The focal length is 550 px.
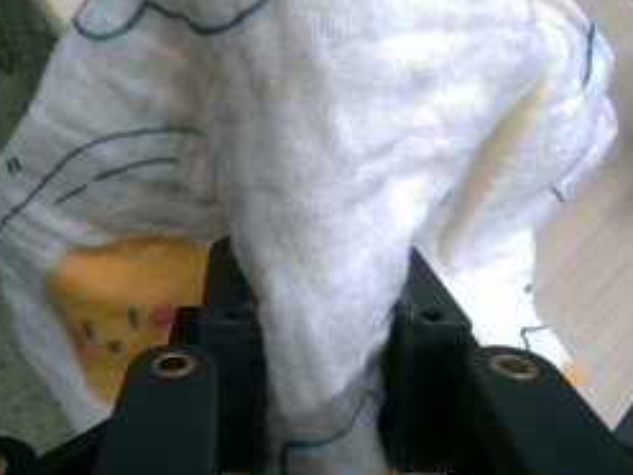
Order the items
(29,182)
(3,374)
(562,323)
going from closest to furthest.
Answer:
(29,182) < (3,374) < (562,323)

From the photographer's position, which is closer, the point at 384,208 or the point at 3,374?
the point at 384,208

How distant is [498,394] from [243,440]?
1.42 inches

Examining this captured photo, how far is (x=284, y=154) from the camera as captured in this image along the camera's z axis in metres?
0.07

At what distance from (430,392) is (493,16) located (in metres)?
0.05

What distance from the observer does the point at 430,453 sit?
82mm

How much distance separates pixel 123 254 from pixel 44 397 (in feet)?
0.72

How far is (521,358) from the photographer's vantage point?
0.252 feet

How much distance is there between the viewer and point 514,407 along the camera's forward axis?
6.6 centimetres

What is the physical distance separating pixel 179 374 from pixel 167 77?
0.148ft

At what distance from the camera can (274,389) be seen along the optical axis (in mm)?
80

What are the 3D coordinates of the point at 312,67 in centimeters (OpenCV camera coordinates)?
(-0.1, -2.2, 7.1)

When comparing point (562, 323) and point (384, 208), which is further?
point (562, 323)

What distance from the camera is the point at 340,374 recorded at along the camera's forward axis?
79 millimetres

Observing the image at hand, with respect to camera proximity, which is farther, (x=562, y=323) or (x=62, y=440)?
(x=562, y=323)

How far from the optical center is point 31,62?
0.29 meters

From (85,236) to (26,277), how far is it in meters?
0.02

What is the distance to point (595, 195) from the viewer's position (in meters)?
0.48

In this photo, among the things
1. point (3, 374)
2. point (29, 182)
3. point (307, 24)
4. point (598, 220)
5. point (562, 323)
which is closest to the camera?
point (307, 24)

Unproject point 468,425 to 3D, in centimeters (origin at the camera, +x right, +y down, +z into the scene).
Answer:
(2.0, 2.5, 7.5)

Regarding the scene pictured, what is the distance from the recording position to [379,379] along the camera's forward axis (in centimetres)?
8.4

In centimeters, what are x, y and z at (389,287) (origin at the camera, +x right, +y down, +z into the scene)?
(1.0, 0.7, 8.1)
